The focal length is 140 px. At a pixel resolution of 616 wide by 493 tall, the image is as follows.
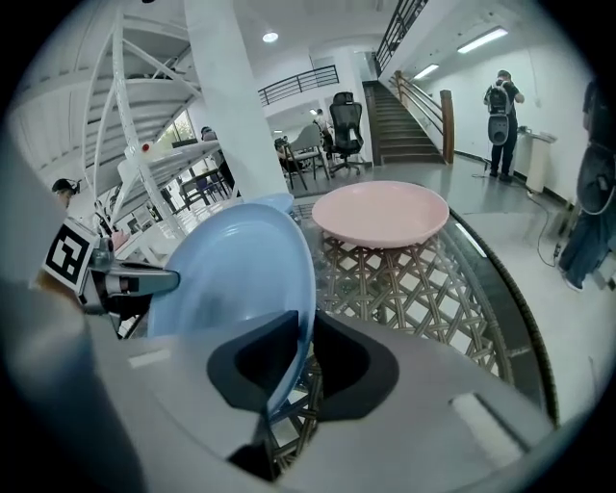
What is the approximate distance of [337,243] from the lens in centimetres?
26.1

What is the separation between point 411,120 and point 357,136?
2.080m

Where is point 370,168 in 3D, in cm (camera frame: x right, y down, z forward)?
(103.5, -123.3, 222.2)

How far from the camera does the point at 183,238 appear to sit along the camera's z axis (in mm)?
507

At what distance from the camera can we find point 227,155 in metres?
0.693

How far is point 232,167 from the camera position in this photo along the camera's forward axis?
0.735 m

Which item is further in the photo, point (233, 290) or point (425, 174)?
point (425, 174)

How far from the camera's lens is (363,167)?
7.481 ft

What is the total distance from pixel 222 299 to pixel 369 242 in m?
0.204

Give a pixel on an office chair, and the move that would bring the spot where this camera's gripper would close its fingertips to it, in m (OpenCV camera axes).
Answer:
[346, 119], offset (0.507, -1.697, 1.507)

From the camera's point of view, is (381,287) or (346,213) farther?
(346,213)

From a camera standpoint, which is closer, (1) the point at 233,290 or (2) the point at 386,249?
(1) the point at 233,290

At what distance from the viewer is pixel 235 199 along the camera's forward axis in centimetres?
88.8

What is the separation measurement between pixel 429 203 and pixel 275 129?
6.892m

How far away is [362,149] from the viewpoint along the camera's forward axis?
2141 mm

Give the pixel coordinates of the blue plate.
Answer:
(237, 280)

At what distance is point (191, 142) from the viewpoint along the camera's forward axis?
11.961ft

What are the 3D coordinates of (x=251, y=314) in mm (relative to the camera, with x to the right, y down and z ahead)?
(-63, 81, 142)

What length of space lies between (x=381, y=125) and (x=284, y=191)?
319.5 centimetres
